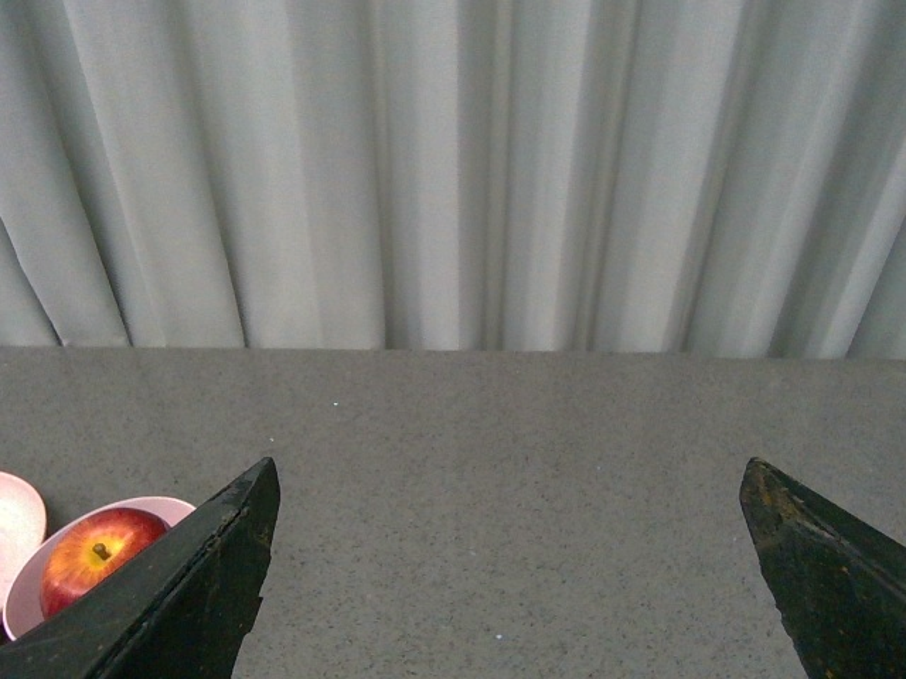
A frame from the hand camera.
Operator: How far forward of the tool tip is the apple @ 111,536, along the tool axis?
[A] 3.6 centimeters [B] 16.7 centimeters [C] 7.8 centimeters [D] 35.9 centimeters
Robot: B
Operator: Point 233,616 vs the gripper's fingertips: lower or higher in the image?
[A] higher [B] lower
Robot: B
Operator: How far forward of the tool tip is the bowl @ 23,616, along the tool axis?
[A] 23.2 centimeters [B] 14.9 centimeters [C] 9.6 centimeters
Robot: B
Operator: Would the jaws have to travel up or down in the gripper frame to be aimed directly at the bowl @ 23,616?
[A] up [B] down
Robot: B
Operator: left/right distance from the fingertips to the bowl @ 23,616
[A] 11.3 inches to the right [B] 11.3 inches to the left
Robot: B
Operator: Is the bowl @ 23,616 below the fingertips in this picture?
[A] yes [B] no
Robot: A
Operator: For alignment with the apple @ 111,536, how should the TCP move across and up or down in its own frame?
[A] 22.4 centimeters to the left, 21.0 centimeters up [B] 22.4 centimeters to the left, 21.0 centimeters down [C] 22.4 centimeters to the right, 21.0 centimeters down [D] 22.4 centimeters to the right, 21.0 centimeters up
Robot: B
